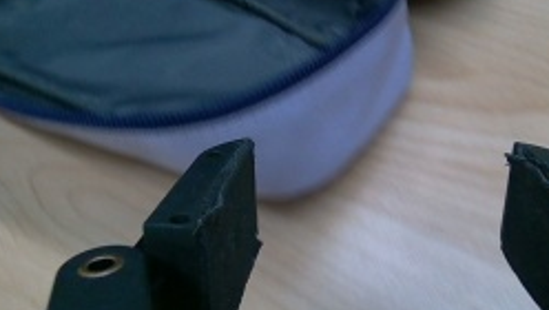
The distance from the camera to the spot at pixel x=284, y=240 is 0.159 meters.
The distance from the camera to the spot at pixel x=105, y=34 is 0.234 meters.
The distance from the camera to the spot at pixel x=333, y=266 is 0.150 meters.
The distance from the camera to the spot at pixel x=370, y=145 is 0.177 meters.
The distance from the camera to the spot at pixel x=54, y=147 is 0.200 meters.
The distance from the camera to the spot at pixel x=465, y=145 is 0.171 meters.
